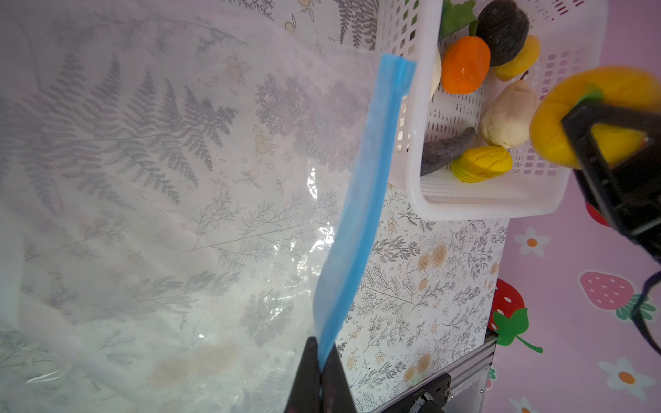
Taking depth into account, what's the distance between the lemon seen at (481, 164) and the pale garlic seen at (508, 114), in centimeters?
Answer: Around 8.1 cm.
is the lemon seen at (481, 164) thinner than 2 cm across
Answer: No.
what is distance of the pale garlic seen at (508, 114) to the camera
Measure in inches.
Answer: Around 13.0 in.
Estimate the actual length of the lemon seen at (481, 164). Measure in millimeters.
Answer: Around 94 mm.
